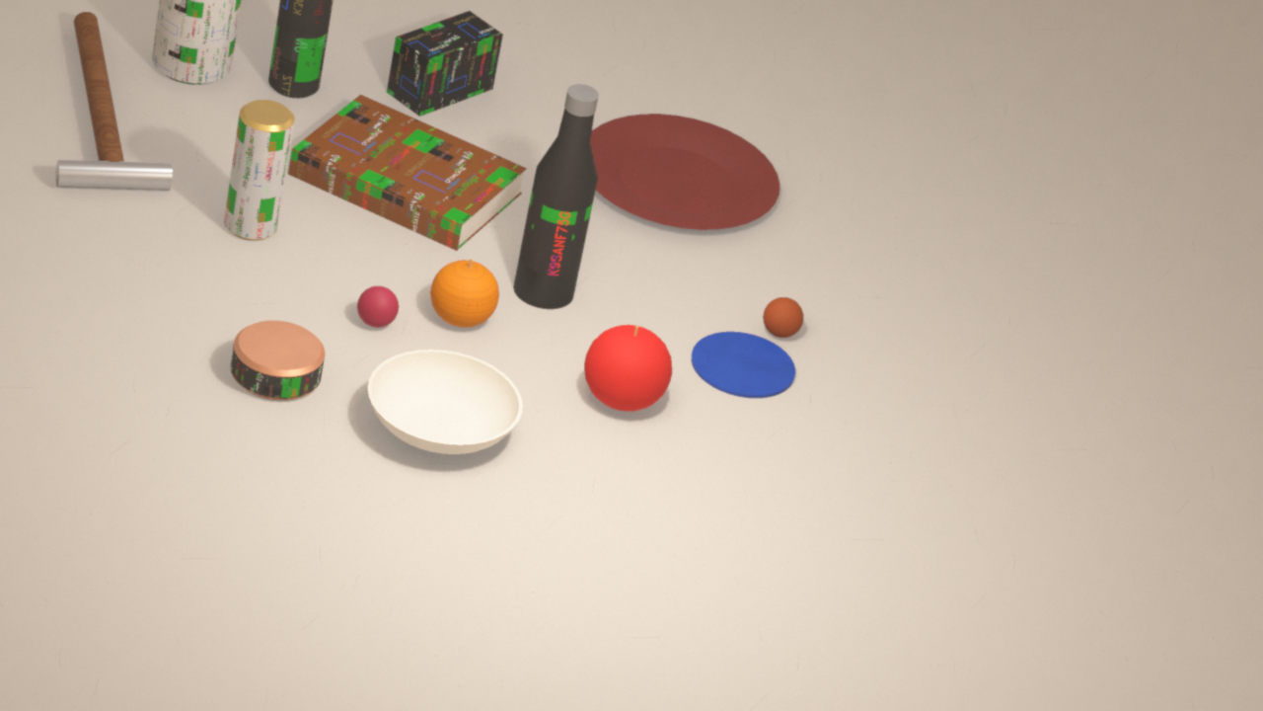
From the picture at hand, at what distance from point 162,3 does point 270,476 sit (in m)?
0.67

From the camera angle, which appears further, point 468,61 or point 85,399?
point 468,61

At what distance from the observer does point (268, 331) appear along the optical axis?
3.90m

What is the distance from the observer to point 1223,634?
3.84 metres

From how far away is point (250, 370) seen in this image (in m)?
3.86

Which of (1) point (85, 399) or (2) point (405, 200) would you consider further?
(2) point (405, 200)

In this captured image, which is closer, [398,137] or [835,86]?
[398,137]

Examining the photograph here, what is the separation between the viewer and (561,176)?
13.088 ft

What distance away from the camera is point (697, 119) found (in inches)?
171.97

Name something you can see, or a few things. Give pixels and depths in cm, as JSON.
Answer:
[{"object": "can", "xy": [277, 359], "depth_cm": 387.1}, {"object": "box", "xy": [444, 63], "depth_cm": 429.0}]

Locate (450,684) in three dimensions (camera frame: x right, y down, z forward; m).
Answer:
(-0.155, 0.281, 3.598)

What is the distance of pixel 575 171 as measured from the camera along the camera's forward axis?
3989 mm

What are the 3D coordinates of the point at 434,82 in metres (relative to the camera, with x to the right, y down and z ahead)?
(-0.201, -0.278, 4.295)

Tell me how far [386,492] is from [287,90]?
641mm

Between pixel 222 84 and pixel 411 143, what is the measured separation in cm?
22.4

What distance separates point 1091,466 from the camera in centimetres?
402.0

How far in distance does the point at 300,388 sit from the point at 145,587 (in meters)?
0.32

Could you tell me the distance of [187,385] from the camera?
3.87m
